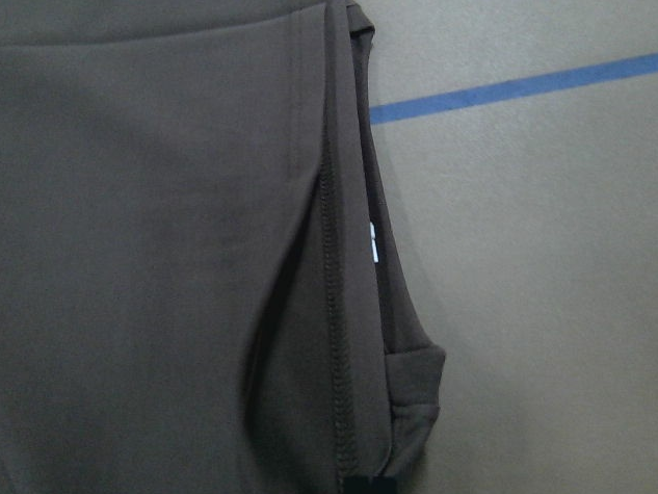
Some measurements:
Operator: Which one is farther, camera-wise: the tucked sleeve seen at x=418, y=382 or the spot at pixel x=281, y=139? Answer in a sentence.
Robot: As for the tucked sleeve seen at x=418, y=382 and the spot at pixel x=281, y=139, the farther away is the spot at pixel x=281, y=139.
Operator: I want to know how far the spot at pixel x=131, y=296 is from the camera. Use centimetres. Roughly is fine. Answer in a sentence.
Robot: The range from the camera to the spot at pixel x=131, y=296 is 23 centimetres.
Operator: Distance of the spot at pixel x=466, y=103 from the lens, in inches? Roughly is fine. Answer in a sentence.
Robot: The spot at pixel x=466, y=103 sits 9 inches from the camera.
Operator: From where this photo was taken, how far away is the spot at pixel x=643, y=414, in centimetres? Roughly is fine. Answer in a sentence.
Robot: The estimated depth of the spot at pixel x=643, y=414 from the camera is 17 centimetres.
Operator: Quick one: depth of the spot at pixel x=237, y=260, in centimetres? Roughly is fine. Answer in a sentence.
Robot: Along the camera's viewing axis, the spot at pixel x=237, y=260 is 22 centimetres out.
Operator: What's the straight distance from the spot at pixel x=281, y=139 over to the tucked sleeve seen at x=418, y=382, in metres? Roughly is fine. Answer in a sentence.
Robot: Taking depth into account, the spot at pixel x=281, y=139 and the tucked sleeve seen at x=418, y=382 are 0.13 metres apart.
